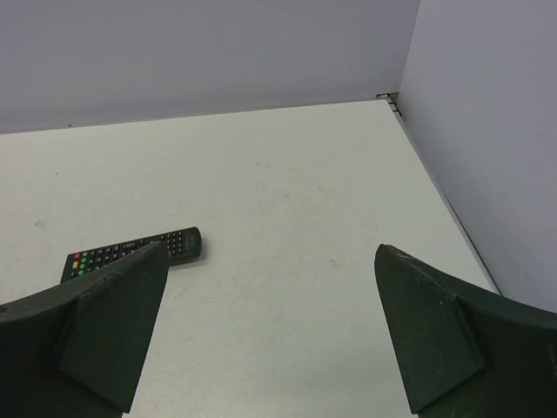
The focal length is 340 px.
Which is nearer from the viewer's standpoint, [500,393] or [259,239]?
[500,393]

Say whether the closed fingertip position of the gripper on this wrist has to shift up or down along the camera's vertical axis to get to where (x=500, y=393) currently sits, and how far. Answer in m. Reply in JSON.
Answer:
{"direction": "down", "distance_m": 0.018}

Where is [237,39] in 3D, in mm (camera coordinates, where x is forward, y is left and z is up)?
(628, 73, 310)

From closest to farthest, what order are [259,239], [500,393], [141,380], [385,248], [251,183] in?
1. [500,393]
2. [385,248]
3. [141,380]
4. [259,239]
5. [251,183]

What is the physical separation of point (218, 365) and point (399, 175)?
385 mm

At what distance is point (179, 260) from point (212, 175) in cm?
17.0

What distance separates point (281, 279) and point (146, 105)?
49.3 centimetres

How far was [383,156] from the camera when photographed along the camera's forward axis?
1.893 feet

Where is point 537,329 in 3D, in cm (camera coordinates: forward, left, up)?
(5.8, -4.4, -2.1)

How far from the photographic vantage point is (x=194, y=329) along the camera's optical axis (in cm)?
39.5

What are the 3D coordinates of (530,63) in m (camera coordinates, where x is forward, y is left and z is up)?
(0.374, -0.280, 0.160)

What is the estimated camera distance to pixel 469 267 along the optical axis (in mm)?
428

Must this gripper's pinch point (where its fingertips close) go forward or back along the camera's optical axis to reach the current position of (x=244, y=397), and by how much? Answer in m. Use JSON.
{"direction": "forward", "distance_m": 0.196}

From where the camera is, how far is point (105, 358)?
0.312ft

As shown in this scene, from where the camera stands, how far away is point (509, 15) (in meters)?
0.396

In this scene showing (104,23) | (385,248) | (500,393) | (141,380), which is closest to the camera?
(500,393)

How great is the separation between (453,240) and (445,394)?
41.7cm

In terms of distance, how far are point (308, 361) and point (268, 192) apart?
0.259 m

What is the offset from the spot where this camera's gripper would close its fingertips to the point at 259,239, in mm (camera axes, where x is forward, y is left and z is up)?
(326, 21, -25)

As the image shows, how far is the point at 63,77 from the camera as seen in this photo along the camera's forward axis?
650 millimetres

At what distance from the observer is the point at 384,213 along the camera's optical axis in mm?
495

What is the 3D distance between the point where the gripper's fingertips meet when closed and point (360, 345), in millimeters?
276

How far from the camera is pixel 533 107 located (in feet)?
1.235

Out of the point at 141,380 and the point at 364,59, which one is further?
the point at 364,59

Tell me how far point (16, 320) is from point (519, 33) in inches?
19.91

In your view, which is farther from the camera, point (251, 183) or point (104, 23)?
point (104, 23)

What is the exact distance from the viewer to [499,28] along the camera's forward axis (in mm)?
415
